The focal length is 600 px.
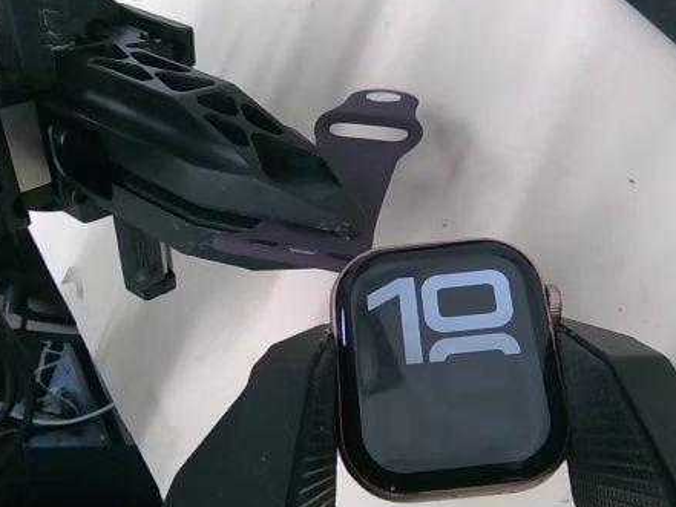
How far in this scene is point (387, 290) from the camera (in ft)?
0.327

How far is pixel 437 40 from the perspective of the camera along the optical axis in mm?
204

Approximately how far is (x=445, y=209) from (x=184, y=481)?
137 millimetres

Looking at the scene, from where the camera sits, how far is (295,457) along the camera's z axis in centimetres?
6.5

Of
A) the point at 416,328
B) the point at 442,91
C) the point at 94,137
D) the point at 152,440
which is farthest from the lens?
the point at 152,440

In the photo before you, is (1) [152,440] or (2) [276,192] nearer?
(2) [276,192]

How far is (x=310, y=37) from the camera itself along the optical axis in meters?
0.261

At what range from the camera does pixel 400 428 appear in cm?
9.0

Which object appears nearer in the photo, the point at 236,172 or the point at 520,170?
the point at 236,172

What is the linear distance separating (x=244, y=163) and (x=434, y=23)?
0.121m

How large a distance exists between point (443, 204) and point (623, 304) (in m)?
0.066

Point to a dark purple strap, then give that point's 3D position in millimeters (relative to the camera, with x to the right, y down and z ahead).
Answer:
[357, 158], at (6, -27, 171)

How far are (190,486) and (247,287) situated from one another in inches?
7.71

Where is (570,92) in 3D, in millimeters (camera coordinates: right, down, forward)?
(64, -44, 161)

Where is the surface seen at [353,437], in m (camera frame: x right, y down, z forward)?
(0.003, 0.028, 0.091)

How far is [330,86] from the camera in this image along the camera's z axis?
9.59 inches

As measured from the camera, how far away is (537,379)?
0.292 feet

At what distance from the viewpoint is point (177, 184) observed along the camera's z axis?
0.124 m
